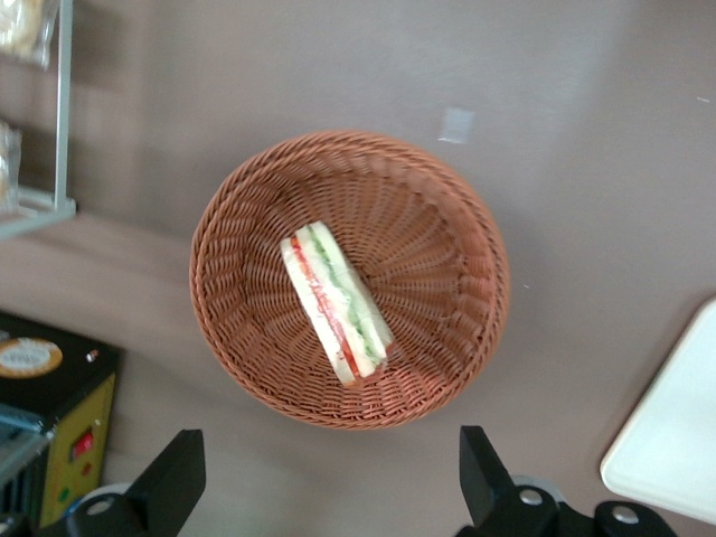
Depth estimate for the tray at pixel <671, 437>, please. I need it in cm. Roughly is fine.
49 centimeters.
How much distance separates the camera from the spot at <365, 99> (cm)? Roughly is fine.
39 centimeters.
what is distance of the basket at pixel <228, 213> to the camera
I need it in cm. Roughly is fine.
39 centimeters.
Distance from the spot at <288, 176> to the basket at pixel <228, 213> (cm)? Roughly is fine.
6 centimeters.
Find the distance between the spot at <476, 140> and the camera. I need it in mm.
401 millimeters.
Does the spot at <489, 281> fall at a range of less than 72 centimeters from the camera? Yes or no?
Yes.
